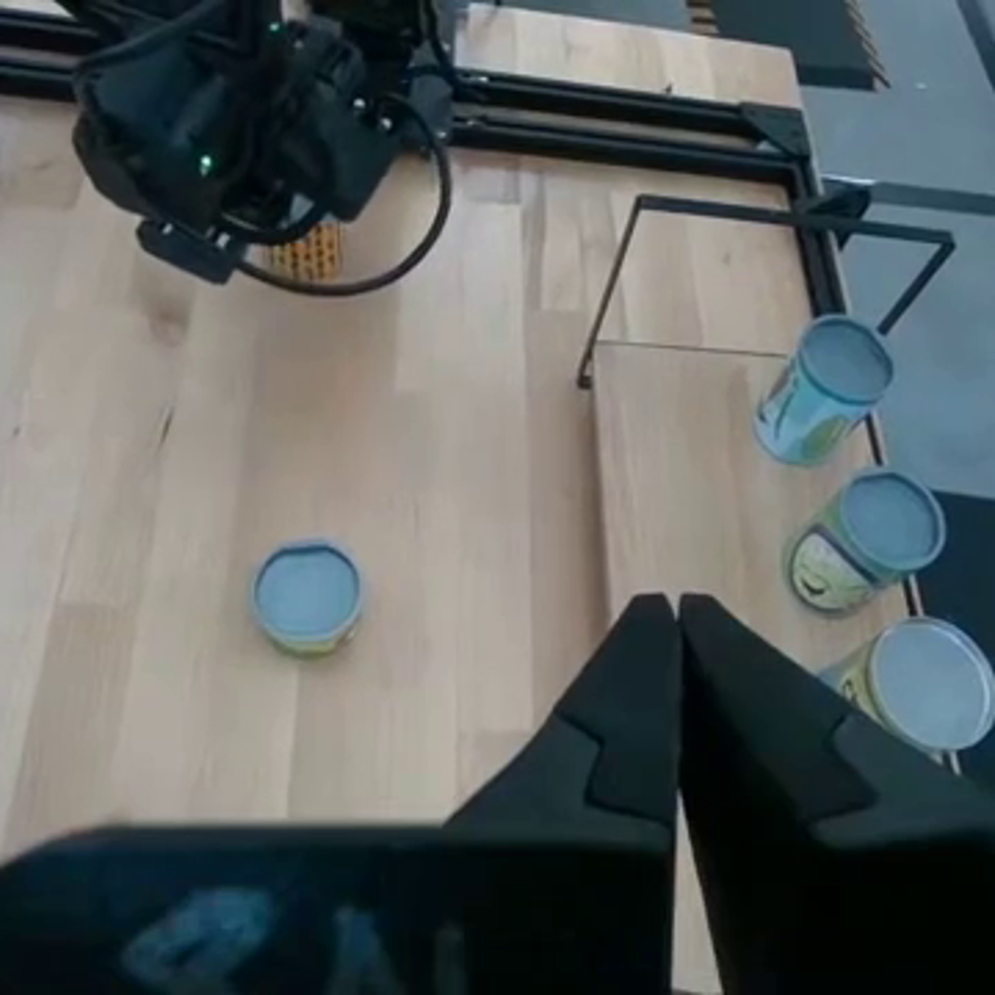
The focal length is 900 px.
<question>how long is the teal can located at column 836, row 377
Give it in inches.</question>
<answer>3.9 in</answer>
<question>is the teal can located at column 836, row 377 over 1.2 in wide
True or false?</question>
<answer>true</answer>
